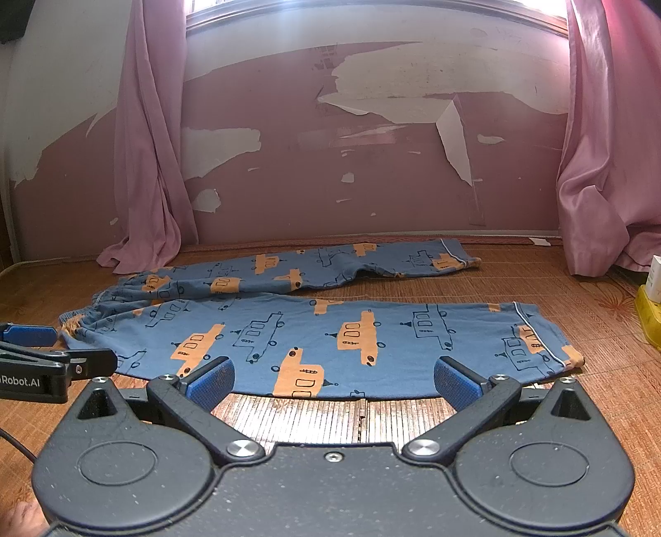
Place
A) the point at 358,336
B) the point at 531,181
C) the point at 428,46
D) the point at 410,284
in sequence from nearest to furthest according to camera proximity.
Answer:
1. the point at 358,336
2. the point at 410,284
3. the point at 428,46
4. the point at 531,181

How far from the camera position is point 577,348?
0.842 feet

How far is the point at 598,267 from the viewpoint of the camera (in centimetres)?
38.7

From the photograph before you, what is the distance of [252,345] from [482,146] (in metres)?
0.610

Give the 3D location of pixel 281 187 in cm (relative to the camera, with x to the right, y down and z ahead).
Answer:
(-12.2, -21.9, 66.0)

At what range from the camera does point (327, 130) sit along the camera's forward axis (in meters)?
0.603

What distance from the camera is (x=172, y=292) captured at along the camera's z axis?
405 mm

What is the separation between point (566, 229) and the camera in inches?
16.94

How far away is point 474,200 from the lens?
0.623m

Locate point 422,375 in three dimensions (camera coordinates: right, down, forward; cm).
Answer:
(7.7, 7.9, 25.5)

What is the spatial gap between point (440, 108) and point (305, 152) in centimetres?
31.3

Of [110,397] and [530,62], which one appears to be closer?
[110,397]

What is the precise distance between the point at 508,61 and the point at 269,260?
2.294 ft

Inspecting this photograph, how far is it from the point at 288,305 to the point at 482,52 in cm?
68.1

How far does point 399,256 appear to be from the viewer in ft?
1.727

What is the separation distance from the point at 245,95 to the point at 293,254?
15.61 inches

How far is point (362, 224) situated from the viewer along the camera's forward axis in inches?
26.54

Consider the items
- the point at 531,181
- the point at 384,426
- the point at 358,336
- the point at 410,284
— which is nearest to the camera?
the point at 384,426

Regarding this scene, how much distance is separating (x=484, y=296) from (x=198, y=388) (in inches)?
14.93

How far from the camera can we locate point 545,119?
1.696ft

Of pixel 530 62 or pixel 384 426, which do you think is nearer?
pixel 384 426

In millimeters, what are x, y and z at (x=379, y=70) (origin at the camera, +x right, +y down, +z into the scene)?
(94, -460, 537)

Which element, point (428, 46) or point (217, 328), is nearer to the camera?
point (217, 328)
